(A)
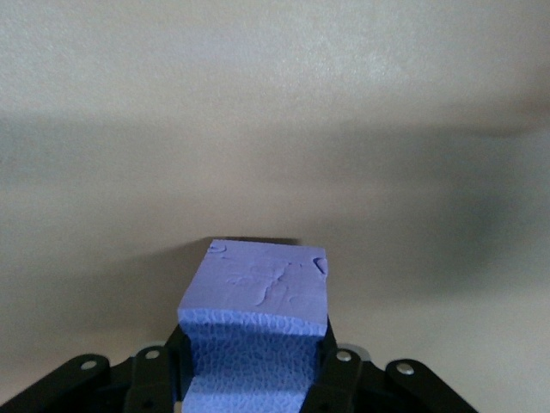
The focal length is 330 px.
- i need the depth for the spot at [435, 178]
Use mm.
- Approximately 202 mm.
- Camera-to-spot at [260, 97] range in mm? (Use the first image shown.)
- About 169 mm from the camera.
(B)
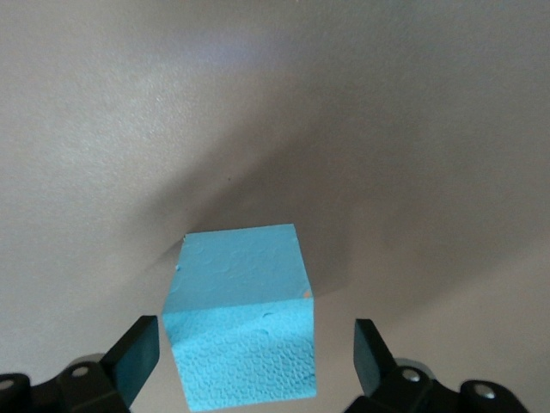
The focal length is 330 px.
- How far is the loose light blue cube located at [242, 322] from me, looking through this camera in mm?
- It's 130 mm away.
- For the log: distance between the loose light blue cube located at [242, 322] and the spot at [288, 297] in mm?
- About 21 mm, straight-line.
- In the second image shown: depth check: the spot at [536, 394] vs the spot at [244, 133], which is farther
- The spot at [536, 394] is the farther one.
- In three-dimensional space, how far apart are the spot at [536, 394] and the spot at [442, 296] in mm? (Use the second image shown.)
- I'd say 147 mm.
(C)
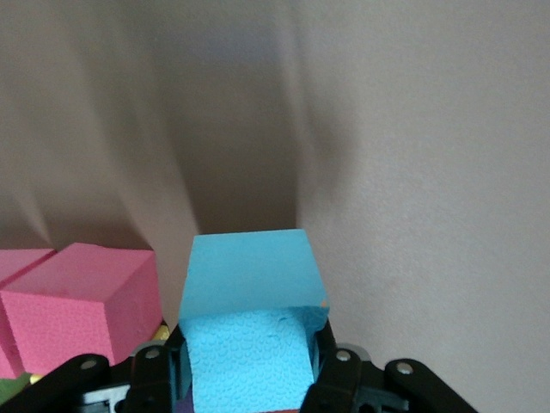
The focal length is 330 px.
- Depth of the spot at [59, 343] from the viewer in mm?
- About 186 mm.
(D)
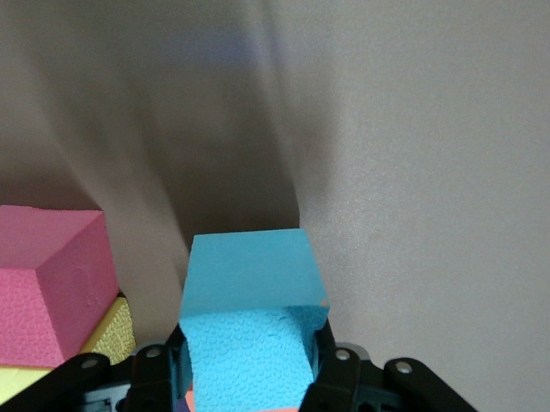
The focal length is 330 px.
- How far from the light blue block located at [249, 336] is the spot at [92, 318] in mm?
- About 110 mm, straight-line.
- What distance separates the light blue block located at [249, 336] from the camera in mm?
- It's about 125 mm away.
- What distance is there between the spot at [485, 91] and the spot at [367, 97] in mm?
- My estimate is 56 mm.
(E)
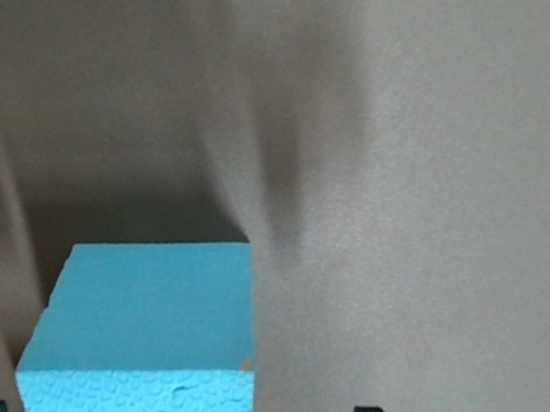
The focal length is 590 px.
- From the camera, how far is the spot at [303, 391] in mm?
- Roughly 220 mm.
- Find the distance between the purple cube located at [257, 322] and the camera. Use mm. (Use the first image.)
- Close to 123 mm.
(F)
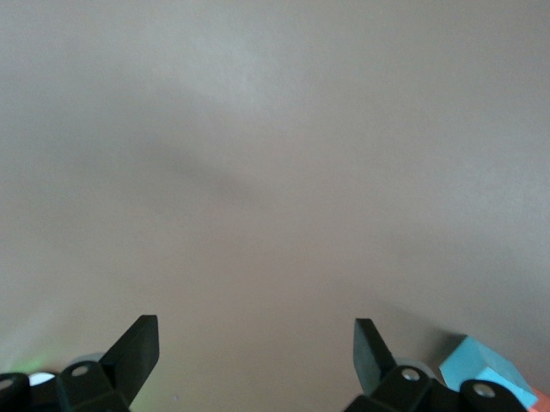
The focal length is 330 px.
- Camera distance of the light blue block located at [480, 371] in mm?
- About 364 mm.
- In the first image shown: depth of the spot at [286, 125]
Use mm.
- The spot at [286, 125] sits about 176 mm away.
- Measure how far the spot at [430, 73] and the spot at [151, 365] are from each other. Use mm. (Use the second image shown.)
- It comes to 184 mm.
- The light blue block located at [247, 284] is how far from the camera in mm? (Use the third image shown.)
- Its depth is about 134 mm.
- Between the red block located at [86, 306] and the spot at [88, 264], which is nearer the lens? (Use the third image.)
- The red block located at [86, 306], I think.
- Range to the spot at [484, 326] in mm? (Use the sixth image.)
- 406 mm.
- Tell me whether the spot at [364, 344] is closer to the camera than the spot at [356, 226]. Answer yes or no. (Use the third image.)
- no
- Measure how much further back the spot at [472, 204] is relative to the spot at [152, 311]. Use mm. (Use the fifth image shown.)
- Depth difference is 36 mm.
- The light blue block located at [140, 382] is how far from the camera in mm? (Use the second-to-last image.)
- The depth is 135 mm.
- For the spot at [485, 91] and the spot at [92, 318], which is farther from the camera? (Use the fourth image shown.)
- The spot at [92, 318], it's more distant.
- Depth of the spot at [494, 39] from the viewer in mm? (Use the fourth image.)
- It's about 147 mm away.
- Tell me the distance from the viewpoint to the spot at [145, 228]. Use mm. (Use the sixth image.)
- Maybe 492 mm.
